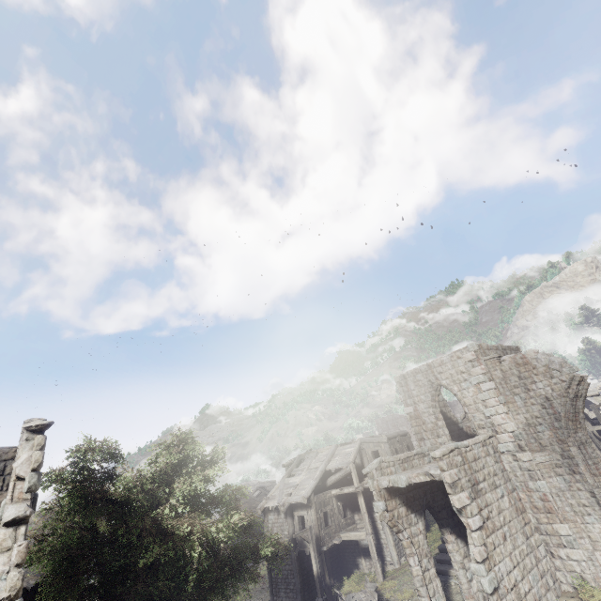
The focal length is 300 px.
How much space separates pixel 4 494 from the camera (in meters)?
8.84

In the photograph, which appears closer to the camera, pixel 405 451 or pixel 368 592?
pixel 368 592

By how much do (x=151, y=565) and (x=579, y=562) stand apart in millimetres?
16971

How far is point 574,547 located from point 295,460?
20349mm

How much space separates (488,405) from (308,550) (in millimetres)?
15706

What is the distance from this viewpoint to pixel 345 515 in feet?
80.3

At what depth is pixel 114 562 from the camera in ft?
33.5

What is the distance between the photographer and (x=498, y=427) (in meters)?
15.4

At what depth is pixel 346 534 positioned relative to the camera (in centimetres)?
2170

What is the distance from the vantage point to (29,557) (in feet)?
35.2

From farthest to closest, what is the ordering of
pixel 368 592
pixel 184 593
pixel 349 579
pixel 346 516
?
pixel 346 516 → pixel 349 579 → pixel 368 592 → pixel 184 593

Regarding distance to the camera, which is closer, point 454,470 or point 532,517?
point 454,470

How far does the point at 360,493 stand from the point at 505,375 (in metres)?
13.6

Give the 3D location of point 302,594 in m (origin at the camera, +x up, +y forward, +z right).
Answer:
(-19.64, 20.05, 0.16)

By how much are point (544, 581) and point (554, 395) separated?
24.7 ft

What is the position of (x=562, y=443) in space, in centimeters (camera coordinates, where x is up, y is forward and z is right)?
(-648, 1359, 1187)

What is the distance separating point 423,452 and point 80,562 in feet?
51.2

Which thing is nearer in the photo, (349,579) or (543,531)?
(543,531)

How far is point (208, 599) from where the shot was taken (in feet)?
40.9

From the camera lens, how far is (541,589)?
475 inches

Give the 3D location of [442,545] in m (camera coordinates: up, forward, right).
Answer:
(-15.28, 18.77, 8.88)

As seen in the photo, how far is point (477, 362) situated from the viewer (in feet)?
54.2

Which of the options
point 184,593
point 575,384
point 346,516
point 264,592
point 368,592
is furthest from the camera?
point 264,592
